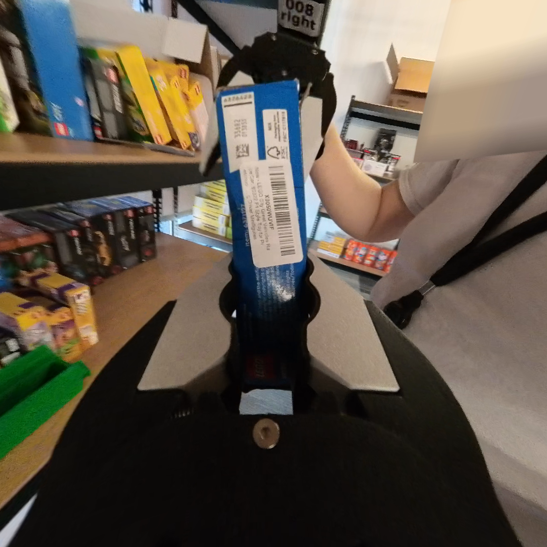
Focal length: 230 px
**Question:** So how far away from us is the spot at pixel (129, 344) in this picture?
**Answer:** 3in

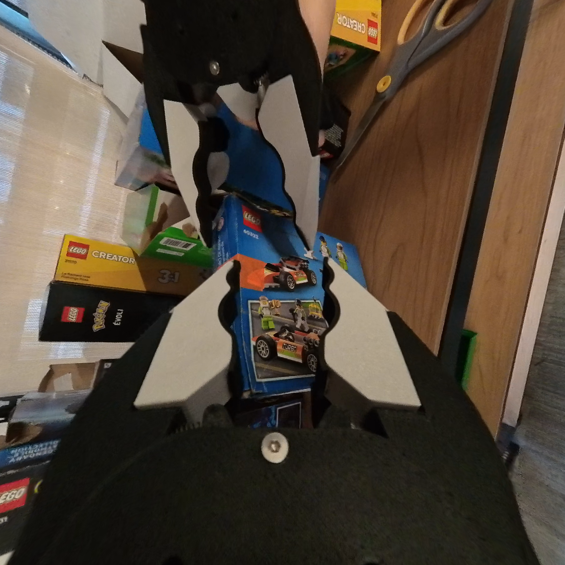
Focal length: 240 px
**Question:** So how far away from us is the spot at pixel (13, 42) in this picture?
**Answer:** 16in

